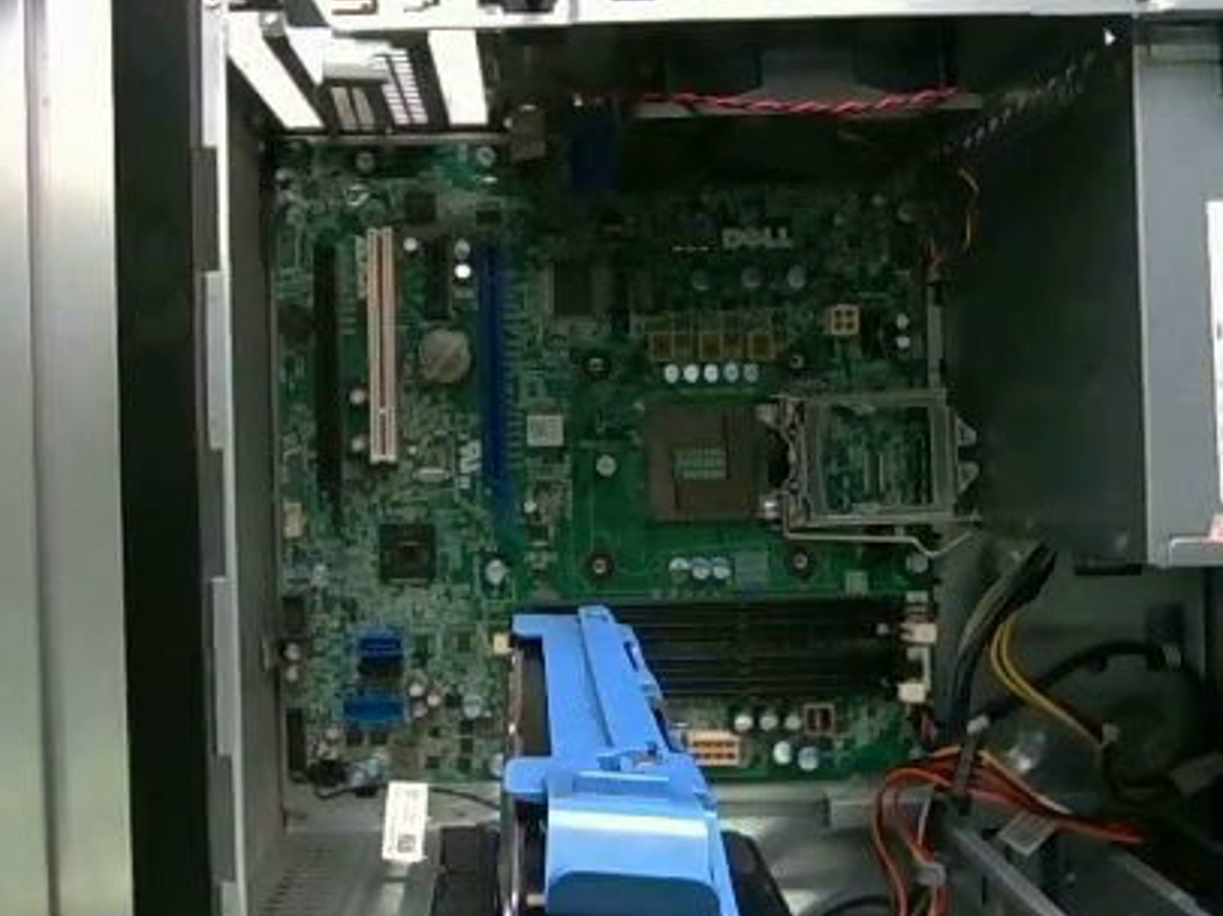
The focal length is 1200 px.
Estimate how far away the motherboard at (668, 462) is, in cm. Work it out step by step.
True size ≈ 24.5 cm
Edge pixels: (281, 462), (956, 462)
Apparent size = 956 - 281 = 675 px
Depth = focal length · true size / apparent size = 1200 · 24.5 / 675 = 43.6 cm
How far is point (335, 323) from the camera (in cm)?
44.1
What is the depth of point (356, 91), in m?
0.386
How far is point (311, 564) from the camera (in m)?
0.445
